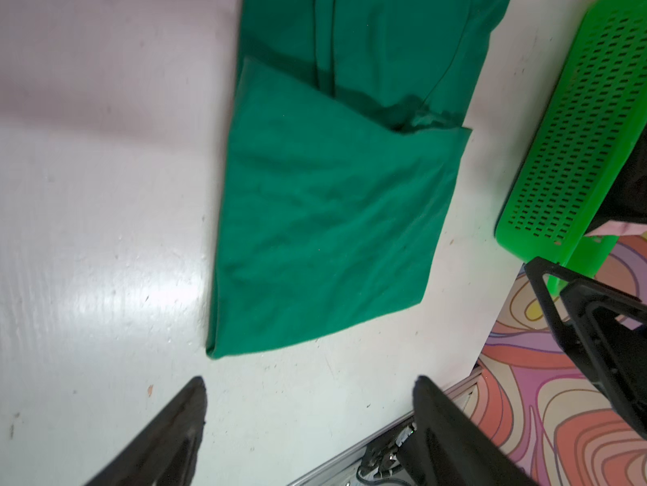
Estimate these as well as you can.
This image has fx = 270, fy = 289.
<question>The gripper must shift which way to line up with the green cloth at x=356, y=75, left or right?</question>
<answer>right</answer>
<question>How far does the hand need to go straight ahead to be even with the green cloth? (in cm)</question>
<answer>14.9</answer>
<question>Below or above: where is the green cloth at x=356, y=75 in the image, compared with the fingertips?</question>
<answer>above</answer>
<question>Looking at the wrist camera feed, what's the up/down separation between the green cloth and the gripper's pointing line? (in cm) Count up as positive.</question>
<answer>9.8</answer>
